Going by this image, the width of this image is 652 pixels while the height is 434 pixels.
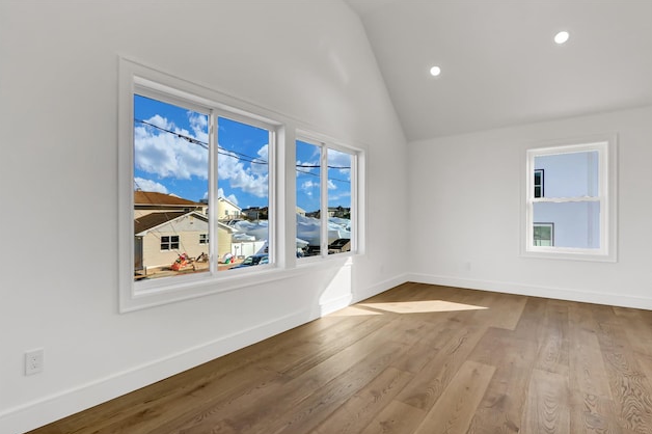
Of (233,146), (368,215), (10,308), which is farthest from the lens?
(368,215)

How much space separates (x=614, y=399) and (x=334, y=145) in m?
3.43

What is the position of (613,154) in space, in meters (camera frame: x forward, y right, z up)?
(4.29, 3.66, 0.80)

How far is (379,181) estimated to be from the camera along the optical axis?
5.01 metres

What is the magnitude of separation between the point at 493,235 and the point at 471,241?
1.09 ft

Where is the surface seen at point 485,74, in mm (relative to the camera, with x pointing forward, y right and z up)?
(4456, 2111, 1892)

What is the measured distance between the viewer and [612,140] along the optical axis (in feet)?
14.1

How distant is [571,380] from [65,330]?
328cm

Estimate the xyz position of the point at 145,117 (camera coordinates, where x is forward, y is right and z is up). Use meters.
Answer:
(2.44, -1.31, 0.72)

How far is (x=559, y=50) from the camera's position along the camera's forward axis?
3919 millimetres

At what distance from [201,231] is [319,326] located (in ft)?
5.20

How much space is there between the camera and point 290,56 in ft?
11.1

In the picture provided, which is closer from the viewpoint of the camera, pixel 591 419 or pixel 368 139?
pixel 591 419

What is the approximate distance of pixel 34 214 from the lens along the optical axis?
5.92 ft

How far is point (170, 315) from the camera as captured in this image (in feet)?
7.94

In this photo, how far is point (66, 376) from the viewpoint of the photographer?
1.92 metres

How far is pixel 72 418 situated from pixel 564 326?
4.25 m

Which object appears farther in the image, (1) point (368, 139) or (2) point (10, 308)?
(1) point (368, 139)

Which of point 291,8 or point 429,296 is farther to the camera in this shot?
point 429,296

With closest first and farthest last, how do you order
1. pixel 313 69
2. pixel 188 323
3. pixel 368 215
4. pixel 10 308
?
pixel 10 308 → pixel 188 323 → pixel 313 69 → pixel 368 215

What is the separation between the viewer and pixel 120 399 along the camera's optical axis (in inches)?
82.8

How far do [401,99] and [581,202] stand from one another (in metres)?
2.94

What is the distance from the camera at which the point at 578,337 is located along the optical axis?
3186mm
